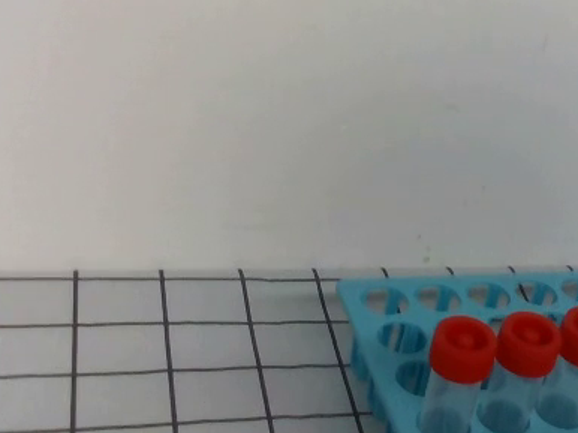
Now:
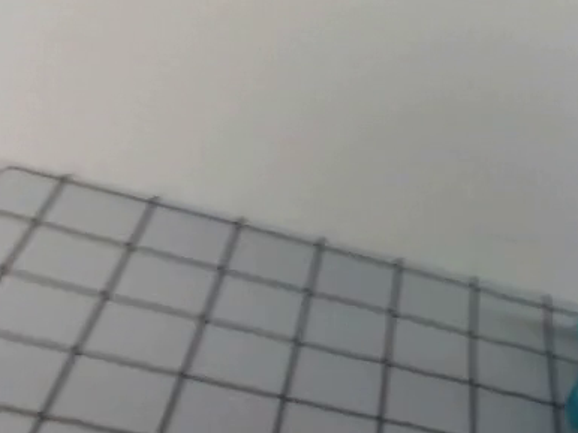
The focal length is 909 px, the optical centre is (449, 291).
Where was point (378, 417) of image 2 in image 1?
[172, 422]
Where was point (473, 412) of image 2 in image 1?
[265, 393]
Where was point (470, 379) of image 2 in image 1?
[257, 364]
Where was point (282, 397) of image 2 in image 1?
[71, 430]
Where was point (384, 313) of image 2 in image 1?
[158, 325]
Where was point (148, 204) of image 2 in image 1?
out of view
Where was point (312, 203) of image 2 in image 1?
[58, 237]
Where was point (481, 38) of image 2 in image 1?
[178, 48]
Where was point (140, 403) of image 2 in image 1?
out of view
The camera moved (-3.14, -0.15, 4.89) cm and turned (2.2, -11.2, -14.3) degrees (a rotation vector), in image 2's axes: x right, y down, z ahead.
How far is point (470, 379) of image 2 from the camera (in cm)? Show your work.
In image 1: (257, 364)
Lens distortion: small
Without the rotation = (257, 364) rotated by (-2.2, 11.2, 14.3) degrees = (419, 370)
Shift in x = 419 − 470 = -51 px
Pixels from centre = 419 − 449 = -30 px
Depth = (focal length × move right − pixels from centre × move ahead) ÷ shift = (909 × (-3.14) − (-30) × 4.89) ÷ (-51) = (-2854.26 − (-146.7)) ÷ (-51) = -2707.56 ÷ (-51) = 53.1 cm
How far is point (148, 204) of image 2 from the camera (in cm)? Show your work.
In image 1: out of view, so can't triangulate
Estimated depth ≈ 55.6 cm
